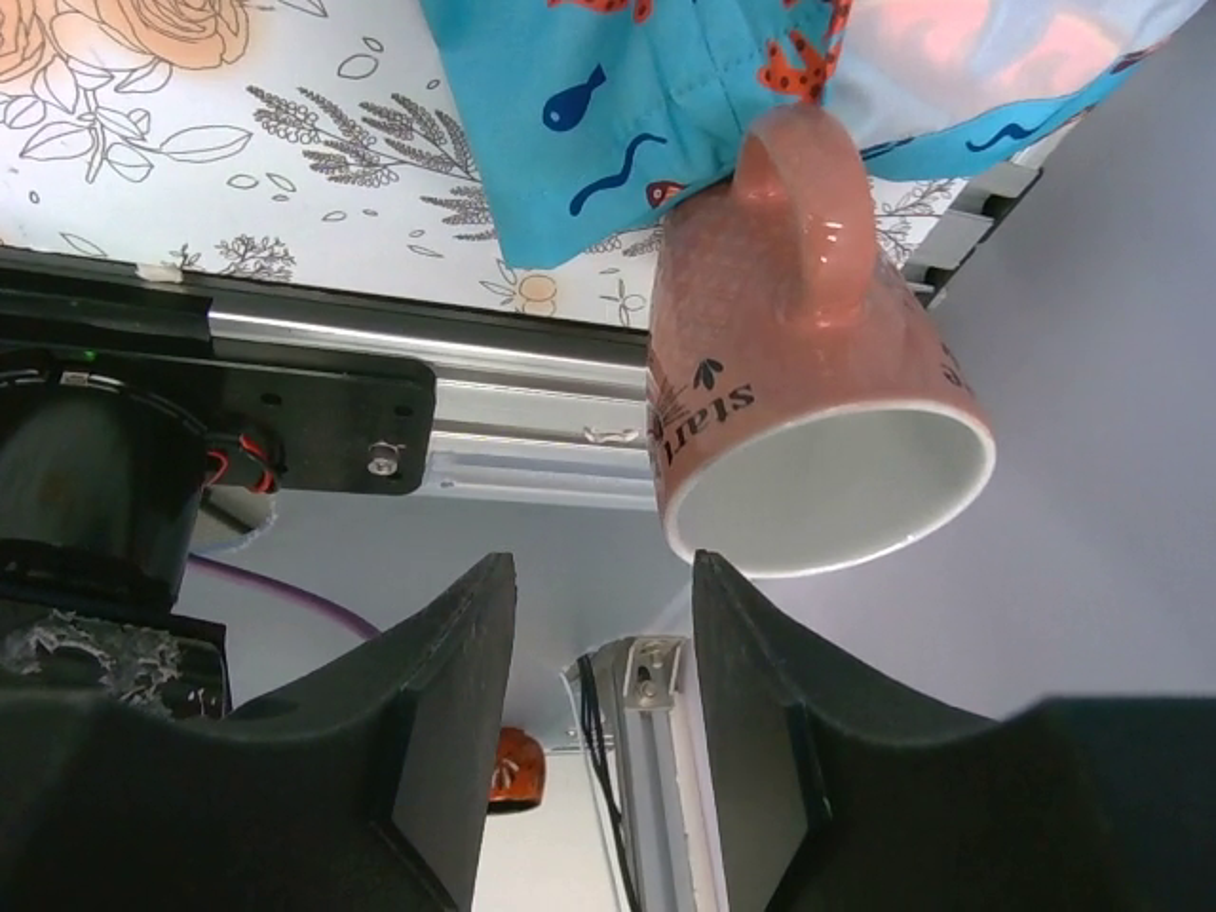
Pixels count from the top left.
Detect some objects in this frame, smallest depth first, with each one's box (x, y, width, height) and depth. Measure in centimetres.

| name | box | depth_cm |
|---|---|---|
| pink ceramic mug | [648, 104, 348, 474] | 13.2 |
| blue patterned cloth | [422, 0, 779, 268] | 14.3 |

